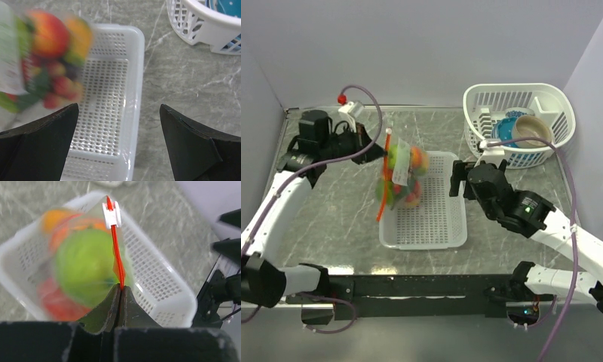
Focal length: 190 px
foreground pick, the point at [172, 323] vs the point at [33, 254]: the point at [33, 254]
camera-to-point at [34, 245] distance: 35 cm
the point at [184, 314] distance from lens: 43 cm
